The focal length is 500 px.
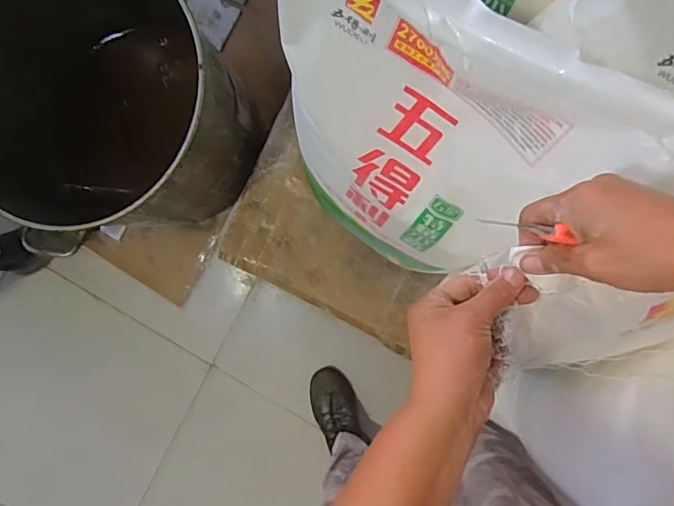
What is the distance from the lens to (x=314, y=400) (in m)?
1.164

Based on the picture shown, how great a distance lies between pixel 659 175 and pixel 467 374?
24.6 cm

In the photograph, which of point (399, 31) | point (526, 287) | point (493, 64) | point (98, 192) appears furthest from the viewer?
point (98, 192)

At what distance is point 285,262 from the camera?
41.05 inches

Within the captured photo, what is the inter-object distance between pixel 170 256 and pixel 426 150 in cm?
84.0

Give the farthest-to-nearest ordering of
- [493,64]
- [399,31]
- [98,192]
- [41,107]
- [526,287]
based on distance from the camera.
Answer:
1. [98,192]
2. [41,107]
3. [399,31]
4. [493,64]
5. [526,287]

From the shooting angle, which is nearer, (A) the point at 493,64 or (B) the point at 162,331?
(A) the point at 493,64

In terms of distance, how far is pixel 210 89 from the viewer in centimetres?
79.9

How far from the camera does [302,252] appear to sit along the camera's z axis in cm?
104.5

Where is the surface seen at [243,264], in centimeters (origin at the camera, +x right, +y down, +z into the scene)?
(-20.1, 2.3, 105.9)

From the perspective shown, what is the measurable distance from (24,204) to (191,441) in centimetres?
71.2

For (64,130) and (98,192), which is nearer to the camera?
(64,130)

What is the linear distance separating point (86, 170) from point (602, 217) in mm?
1070

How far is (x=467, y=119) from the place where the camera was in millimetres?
535

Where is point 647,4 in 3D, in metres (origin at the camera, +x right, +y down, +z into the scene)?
(0.272, -0.219, 0.456)

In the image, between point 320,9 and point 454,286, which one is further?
point 320,9

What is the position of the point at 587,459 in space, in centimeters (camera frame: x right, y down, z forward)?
(27.6, 22.8, 58.8)

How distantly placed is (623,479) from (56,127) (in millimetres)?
1115

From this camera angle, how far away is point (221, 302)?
4.028ft

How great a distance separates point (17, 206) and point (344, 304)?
663 mm

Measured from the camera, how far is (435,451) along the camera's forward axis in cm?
32.3

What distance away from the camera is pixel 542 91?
43.6 centimetres

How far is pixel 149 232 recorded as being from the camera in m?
1.225
